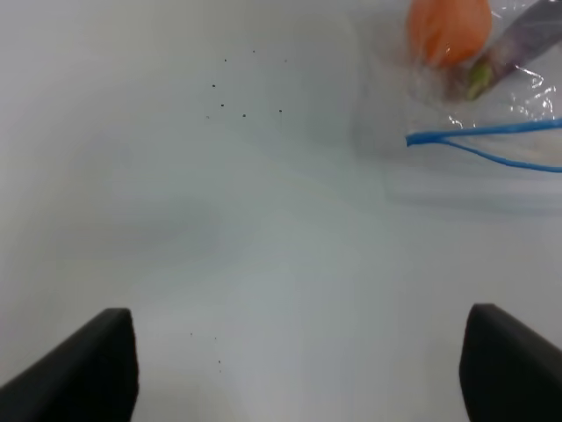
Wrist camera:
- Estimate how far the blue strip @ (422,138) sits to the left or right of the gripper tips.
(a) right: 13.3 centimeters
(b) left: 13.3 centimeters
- a
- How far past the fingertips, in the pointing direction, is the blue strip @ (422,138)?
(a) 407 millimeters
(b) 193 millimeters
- a
